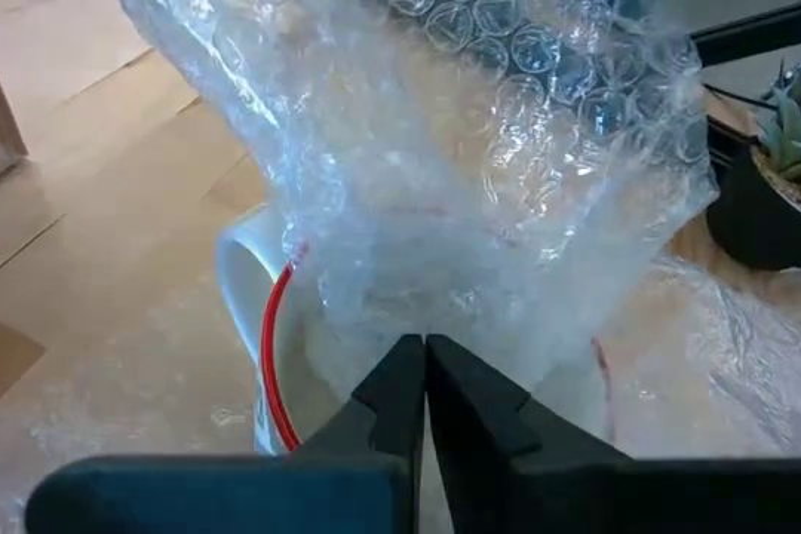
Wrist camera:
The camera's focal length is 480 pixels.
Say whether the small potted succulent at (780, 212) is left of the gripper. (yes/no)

no

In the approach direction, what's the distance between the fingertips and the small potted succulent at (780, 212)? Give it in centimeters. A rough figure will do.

20

